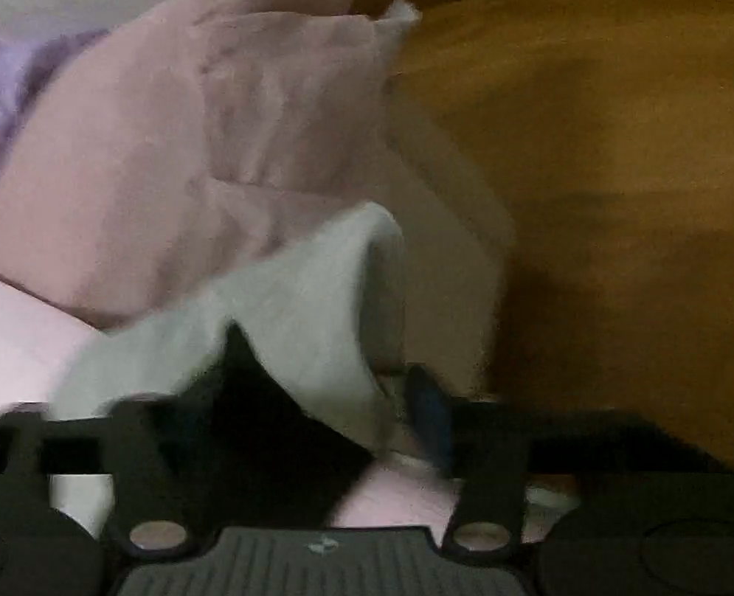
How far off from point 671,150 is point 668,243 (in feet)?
0.412

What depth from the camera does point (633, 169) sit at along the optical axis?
621 millimetres

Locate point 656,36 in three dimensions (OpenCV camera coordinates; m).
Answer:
(0.422, -0.357, 0.637)

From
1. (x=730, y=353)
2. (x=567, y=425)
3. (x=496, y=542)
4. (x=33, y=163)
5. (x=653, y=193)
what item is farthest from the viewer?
(x=653, y=193)

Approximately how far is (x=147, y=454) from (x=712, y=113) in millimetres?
734

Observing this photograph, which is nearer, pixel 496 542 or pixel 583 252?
pixel 496 542

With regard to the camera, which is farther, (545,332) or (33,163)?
(545,332)

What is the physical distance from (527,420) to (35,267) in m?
0.217

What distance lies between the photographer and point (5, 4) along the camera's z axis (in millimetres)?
1034

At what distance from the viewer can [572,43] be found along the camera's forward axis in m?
0.714

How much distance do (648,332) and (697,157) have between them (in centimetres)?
22.7

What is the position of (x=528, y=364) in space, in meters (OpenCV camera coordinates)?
(0.192, 0.080, 0.630)

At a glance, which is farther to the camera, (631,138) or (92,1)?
(92,1)

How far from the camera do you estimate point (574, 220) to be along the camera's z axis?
2.127ft

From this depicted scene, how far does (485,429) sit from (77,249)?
18.4cm

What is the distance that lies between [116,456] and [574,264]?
2.081 feet

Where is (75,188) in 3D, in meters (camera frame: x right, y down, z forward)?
(-0.128, -0.046, 0.215)

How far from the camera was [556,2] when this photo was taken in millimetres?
746

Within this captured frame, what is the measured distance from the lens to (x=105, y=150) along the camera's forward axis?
0.215 metres

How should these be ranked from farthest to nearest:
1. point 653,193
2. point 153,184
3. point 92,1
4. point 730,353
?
point 92,1
point 653,193
point 730,353
point 153,184

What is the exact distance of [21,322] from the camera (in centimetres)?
19.5

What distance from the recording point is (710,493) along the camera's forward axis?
0.199ft

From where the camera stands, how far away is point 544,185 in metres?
0.685
